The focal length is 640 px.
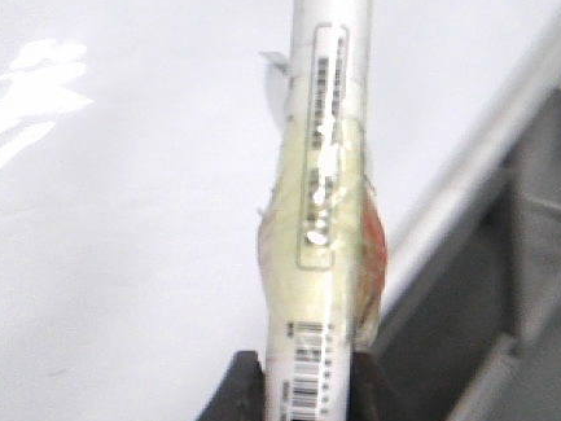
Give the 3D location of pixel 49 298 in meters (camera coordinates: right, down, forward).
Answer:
(-0.086, 0.033, 0.242)

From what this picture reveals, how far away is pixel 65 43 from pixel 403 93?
0.165m

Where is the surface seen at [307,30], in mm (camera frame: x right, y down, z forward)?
(4, -29, 105)

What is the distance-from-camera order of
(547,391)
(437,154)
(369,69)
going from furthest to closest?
(547,391)
(437,154)
(369,69)

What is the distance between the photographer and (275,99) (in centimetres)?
29.1

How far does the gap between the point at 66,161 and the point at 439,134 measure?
0.627 ft

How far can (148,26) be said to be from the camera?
264mm

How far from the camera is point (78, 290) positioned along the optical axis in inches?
9.75

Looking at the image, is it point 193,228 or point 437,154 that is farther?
point 437,154

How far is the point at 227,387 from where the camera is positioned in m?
0.097

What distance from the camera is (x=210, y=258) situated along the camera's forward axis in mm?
275

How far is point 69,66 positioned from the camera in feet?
0.818

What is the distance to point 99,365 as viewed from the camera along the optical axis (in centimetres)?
25.0

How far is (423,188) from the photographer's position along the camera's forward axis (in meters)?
0.334

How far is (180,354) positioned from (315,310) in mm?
182

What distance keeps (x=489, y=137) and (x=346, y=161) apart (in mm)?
277
